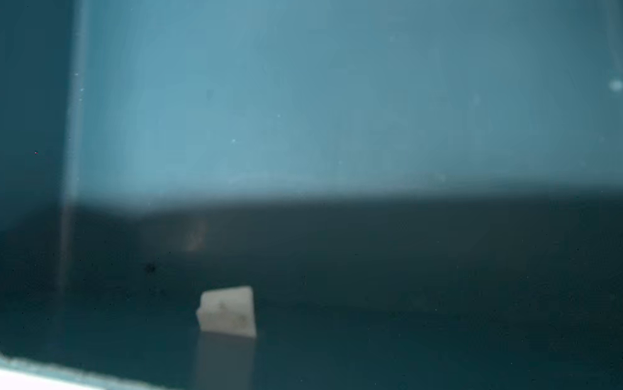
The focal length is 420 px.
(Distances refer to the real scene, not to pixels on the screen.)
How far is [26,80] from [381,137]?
4.60 inches

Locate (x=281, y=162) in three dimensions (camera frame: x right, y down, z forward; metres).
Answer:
(-0.010, -0.010, 0.131)

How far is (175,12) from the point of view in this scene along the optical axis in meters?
0.141

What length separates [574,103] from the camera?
0.112 meters

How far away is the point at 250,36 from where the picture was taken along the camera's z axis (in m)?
0.134

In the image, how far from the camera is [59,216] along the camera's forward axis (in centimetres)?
14.7

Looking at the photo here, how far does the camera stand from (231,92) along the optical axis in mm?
135

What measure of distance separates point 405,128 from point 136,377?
0.086 meters

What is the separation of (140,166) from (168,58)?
3.7cm

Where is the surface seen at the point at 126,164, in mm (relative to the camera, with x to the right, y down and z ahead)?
(-67, -11, 146)

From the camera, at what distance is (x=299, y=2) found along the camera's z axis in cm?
12.9

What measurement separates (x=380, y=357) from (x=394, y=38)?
0.258 feet

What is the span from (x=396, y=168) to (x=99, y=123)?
0.353 ft

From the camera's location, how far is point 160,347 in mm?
94

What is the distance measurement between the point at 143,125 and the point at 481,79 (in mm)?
109

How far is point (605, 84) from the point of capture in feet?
0.362

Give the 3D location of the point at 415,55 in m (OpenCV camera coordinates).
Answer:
(0.029, -0.038, 0.121)

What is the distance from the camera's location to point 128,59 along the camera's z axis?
14.6 centimetres
